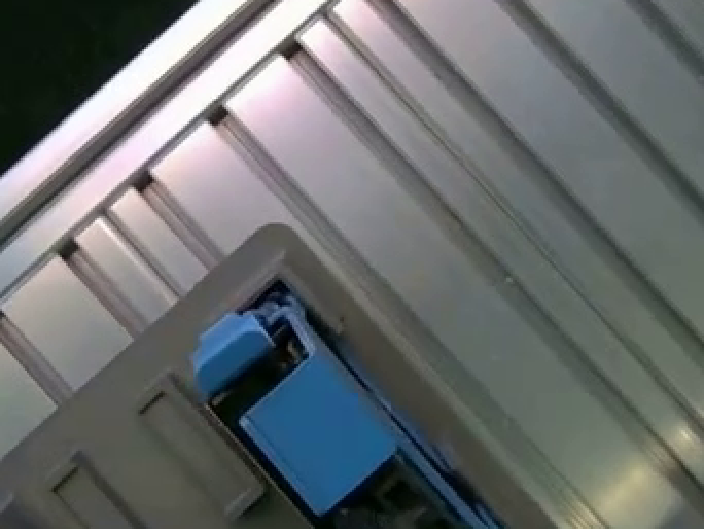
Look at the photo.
Input: Which of the two, the spot at (237,416) or the spot at (672,258), is further from the camera?
Output: The spot at (672,258).
Input: Say whether the spot at (136,46) sits closer to the lens than the spot at (342,206) does.
Output: No.
Input: what depth is the spot at (110,89) at
Output: Approx. 0.316 meters.
Input: Where along the depth axis is the spot at (169,108), counting from the camera?
Output: Approx. 0.318 meters.
